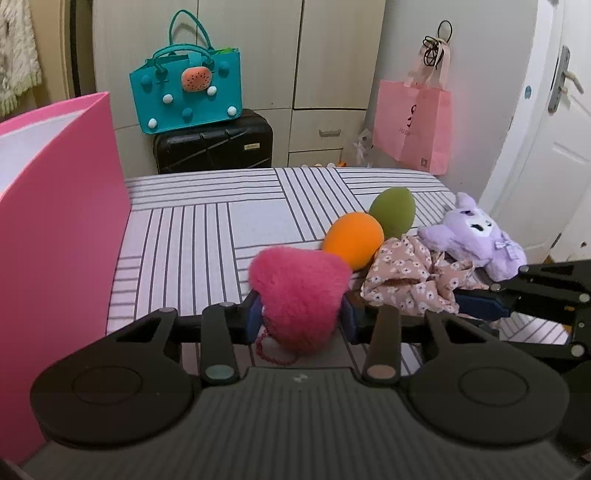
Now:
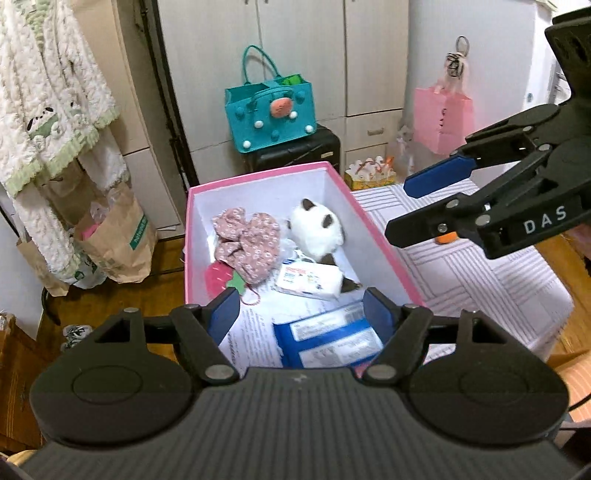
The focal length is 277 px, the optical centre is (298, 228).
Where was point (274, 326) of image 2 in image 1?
out of view
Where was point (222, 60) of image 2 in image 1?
[151, 27]
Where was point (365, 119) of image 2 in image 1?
[317, 115]
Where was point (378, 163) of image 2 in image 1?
hidden
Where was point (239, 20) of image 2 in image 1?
out of view
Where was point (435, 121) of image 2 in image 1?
[401, 120]
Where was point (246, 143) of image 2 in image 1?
[152, 122]
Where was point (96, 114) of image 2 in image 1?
[17, 78]
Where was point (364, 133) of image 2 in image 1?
[315, 133]
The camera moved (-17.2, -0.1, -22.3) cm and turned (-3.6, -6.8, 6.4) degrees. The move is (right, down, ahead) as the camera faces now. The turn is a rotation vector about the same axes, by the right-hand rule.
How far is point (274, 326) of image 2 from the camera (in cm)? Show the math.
In image 1: out of view, so can't triangulate
Estimated depth ≈ 30.2 cm
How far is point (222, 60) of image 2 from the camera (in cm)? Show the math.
In image 1: (151, 27)
Lens distortion: too large to triangulate
Estimated depth ≈ 80.3 cm
